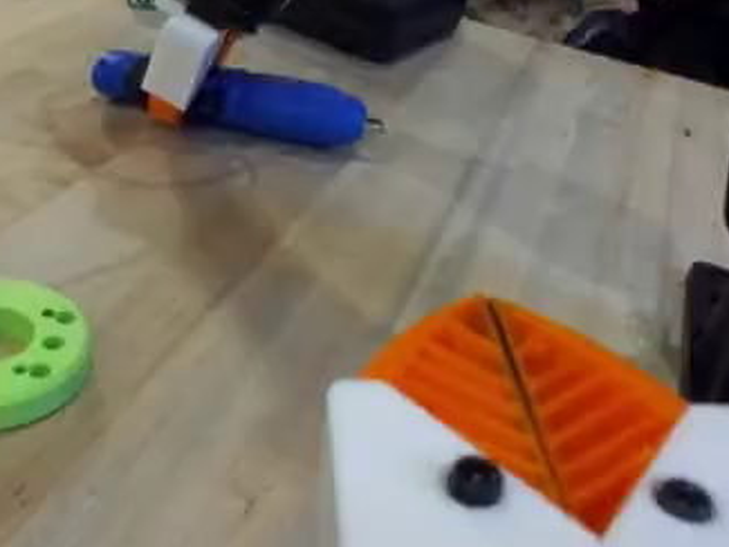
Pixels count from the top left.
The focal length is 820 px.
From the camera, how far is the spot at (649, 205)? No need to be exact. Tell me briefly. It's about 0.64 metres away.
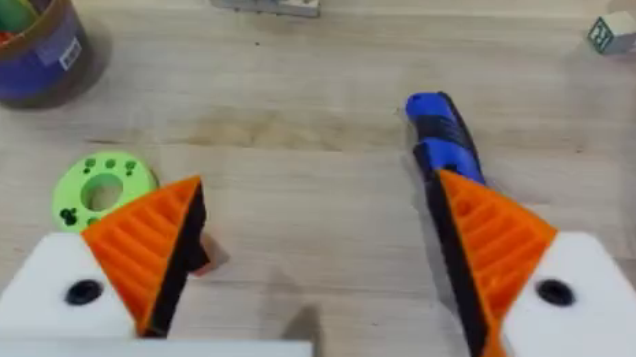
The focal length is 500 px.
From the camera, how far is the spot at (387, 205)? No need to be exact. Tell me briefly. It's about 0.46 metres away.
